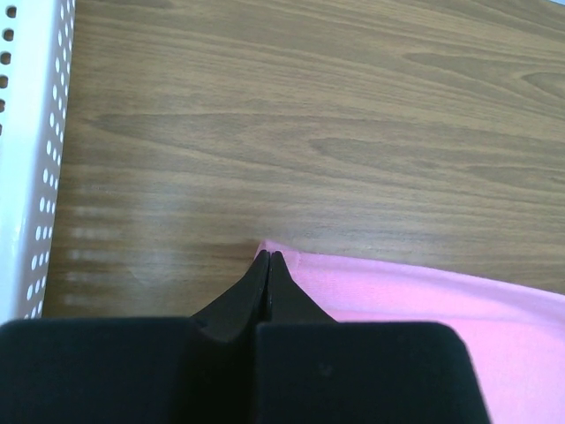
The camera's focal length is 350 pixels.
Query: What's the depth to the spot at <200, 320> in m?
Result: 0.077
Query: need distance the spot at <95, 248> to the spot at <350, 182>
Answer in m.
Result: 0.147
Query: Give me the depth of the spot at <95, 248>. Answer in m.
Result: 0.176
